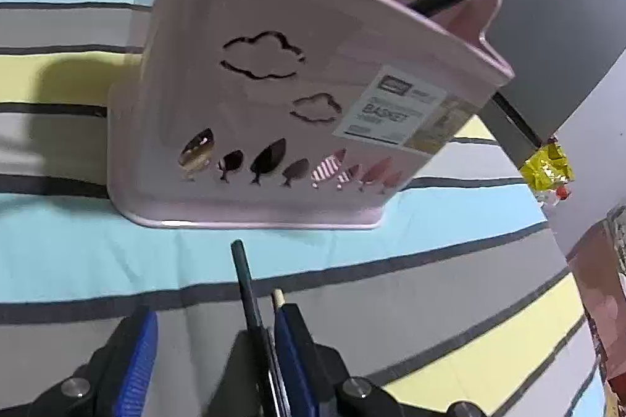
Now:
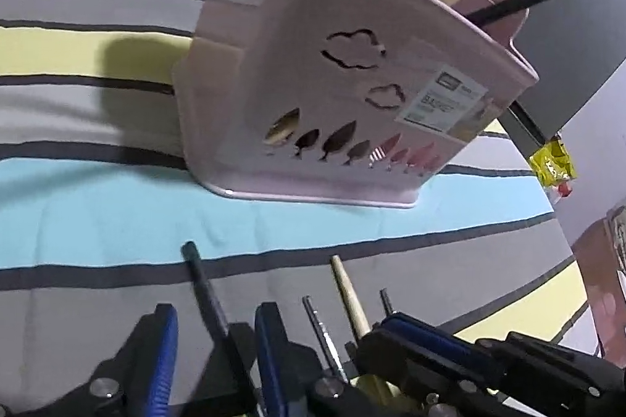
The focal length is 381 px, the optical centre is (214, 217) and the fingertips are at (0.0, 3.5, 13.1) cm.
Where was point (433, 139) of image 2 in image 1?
[388, 152]
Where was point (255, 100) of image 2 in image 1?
[162, 122]
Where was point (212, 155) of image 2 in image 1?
[130, 183]
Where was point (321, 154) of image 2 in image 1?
[252, 177]
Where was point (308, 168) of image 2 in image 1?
[240, 192]
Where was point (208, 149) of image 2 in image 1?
[127, 177]
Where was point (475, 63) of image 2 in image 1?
[426, 61]
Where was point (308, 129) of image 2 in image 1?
[228, 150]
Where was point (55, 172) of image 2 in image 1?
out of view
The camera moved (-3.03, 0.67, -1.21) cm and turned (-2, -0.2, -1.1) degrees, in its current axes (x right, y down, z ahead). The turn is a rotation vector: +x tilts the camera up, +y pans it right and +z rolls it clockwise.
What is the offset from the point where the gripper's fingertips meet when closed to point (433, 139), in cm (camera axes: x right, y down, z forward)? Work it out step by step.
Same point in image 1: (388, 152)
Lens distortion: too large to triangulate
Depth ~ 15.7 cm
Right of the camera ~ 10.4 cm
Down from the camera ~ -3.7 cm
From the fingertips = (right, down, depth) - fingertips = (10.4, -3.7, 15.7) - (0.0, 3.5, 13.1) = (10.4, -7.2, 2.6) cm
Between the fingers? no
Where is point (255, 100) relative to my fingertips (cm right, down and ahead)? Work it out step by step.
Same point in image 1: (162, 122)
Lens distortion: small
Corrected for the turn = (162, 122) rotated by (2, 0.2, 1.1) degrees = (165, 107)
Disparity in x = 165 - 255 = -90 px
Pixels from centre = 165 - 214 = -49 px
Depth = (focal length * move right - pixels from centre * move ahead) / disparity = (381 * (-3.03) - (-49) * (-1.21)) / (-90) = (-1154.43 - 59.29) / (-90) = -1213.72 / (-90) = 13.5 cm
Right of the camera ~ 1.5 cm
Down from the camera ~ -4.3 cm
From the fingertips = (right, down, depth) - fingertips = (1.5, -4.3, 13.5) - (0.0, 3.5, 13.1) = (1.5, -7.8, 0.4) cm
Between the fingers? no
